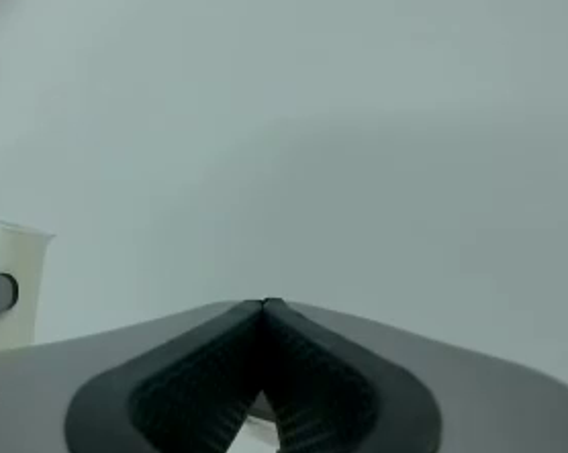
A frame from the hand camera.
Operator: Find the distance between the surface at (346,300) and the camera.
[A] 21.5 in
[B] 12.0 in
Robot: B
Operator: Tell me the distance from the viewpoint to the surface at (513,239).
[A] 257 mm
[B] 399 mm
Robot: A
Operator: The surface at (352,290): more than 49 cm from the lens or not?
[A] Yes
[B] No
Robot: B
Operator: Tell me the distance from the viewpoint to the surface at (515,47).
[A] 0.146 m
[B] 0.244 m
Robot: B
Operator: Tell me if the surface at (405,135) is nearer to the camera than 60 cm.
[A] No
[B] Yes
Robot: B
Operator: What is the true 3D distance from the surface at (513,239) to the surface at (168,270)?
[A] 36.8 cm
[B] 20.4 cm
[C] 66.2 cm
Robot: A
